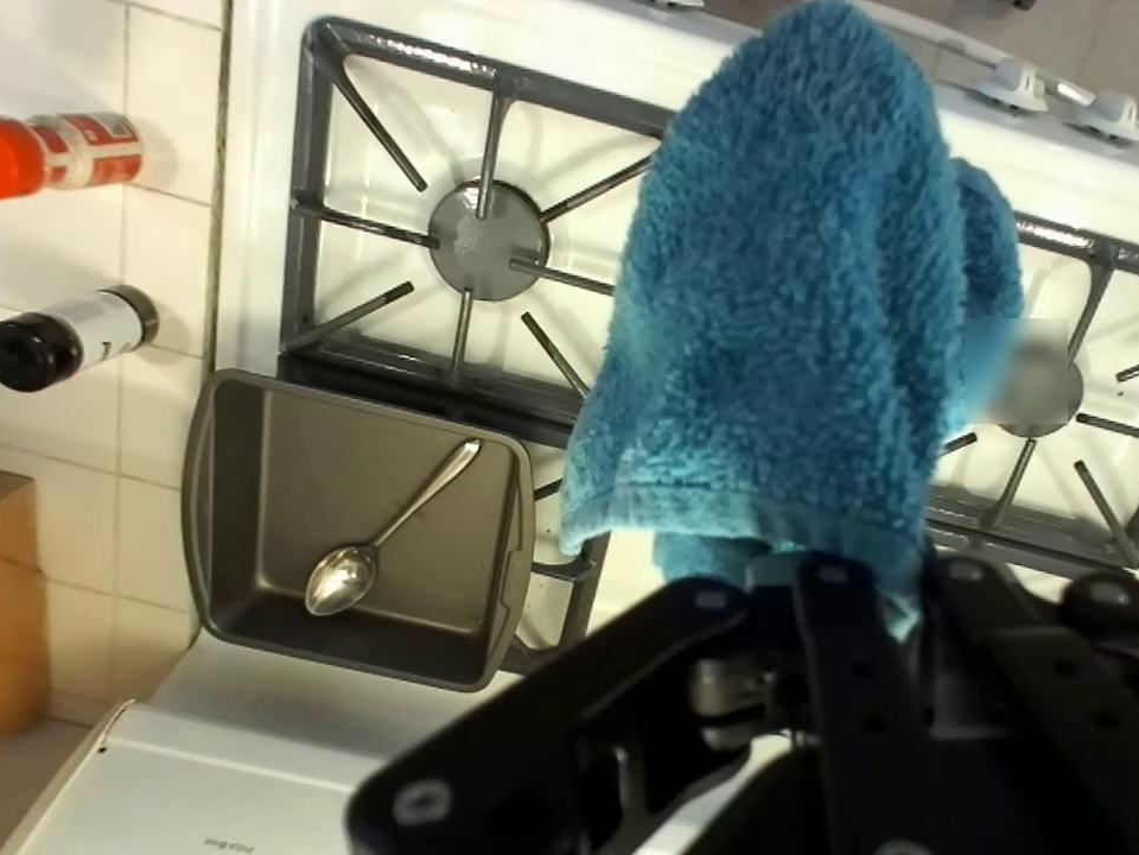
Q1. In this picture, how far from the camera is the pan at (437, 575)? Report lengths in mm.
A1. Approximately 673 mm.

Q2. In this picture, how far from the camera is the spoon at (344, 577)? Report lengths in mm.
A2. Approximately 658 mm.

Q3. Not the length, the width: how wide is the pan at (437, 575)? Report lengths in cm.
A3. Approximately 24.3 cm.

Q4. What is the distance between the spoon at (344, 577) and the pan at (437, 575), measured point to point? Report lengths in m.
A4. Approximately 0.067 m.

